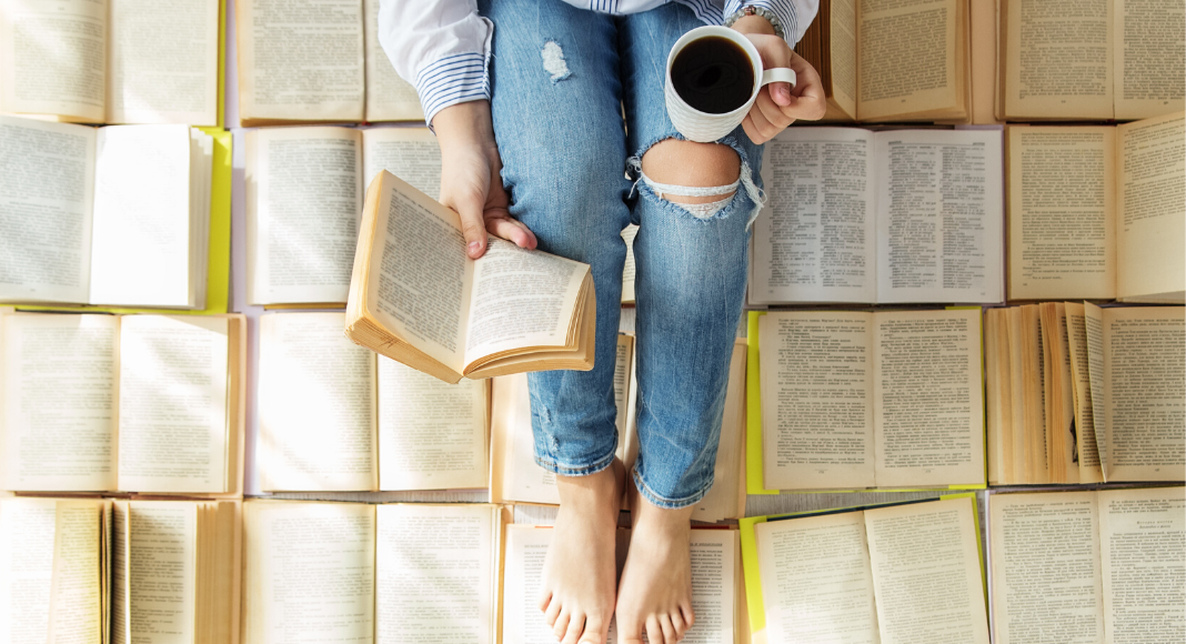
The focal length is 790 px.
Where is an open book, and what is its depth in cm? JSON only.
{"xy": [880, 219], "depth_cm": 95.8}
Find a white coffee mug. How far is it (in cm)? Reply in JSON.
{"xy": [717, 121], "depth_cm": 56.5}
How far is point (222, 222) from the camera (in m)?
0.968
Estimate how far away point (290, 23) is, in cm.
95.2
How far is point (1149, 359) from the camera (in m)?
0.952
